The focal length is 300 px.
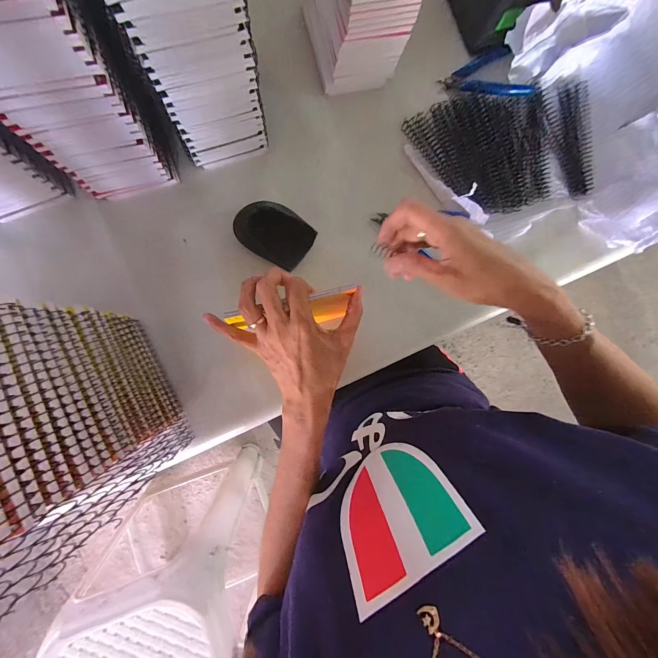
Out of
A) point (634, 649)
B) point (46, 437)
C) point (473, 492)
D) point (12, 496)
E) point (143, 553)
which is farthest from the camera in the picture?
point (143, 553)

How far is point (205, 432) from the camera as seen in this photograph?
34.6 cm

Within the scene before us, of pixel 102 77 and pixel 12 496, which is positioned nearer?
pixel 12 496

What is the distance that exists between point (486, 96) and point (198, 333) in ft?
1.573

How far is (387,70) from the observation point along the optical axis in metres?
0.369

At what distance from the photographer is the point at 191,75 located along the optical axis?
0.262 meters

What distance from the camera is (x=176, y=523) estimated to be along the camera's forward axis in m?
1.018

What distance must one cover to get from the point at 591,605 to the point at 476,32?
57.9 centimetres

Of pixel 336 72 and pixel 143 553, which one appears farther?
pixel 143 553

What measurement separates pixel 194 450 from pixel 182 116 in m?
0.336

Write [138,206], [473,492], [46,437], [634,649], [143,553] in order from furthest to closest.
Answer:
[143,553] → [138,206] → [473,492] → [46,437] → [634,649]

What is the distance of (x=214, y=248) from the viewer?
0.363 meters

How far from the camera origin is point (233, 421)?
35.5 cm

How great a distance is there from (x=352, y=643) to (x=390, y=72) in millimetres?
545

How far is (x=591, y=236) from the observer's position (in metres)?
0.405

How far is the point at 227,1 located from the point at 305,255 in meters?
0.217

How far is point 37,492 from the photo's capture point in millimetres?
159

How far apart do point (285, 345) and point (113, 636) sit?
66.1cm

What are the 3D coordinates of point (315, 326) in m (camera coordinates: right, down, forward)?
(-0.013, -0.002, 0.286)

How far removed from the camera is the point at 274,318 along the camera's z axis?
0.909 ft

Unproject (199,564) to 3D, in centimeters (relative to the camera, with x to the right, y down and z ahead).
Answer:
(-26.1, 47.3, 60.5)

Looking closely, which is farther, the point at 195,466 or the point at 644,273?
the point at 644,273

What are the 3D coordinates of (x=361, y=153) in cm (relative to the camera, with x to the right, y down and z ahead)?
(4.2, -22.8, 39.3)
